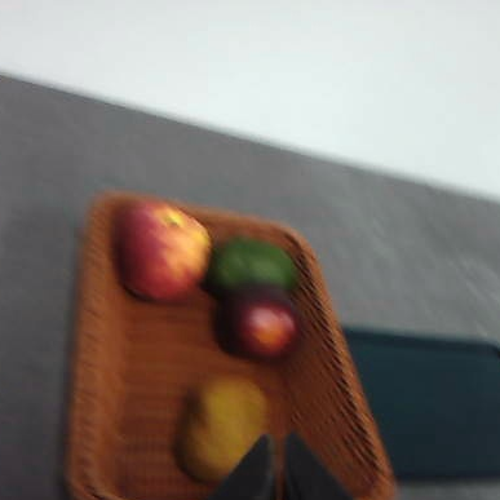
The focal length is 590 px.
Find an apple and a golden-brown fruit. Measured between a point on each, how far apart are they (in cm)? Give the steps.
Apple: pixel (164, 250), depth ≈ 43.7 cm
Golden-brown fruit: pixel (221, 428), depth ≈ 36.1 cm
Offset in the image plane ≈ 12.8 cm
Depth offset = 43.7 - 36.1 = 7.6 cm
Distance = √(offset in the image plane² + depth offset²) = √(12.8² + 7.6²) = 14.9 cm
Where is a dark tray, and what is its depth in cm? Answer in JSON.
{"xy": [451, 405], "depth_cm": 54.0}
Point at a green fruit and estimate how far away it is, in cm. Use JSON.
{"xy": [253, 265], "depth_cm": 48.0}
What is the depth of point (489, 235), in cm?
84.7
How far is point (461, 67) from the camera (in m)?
0.792
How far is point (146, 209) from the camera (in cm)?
45.1
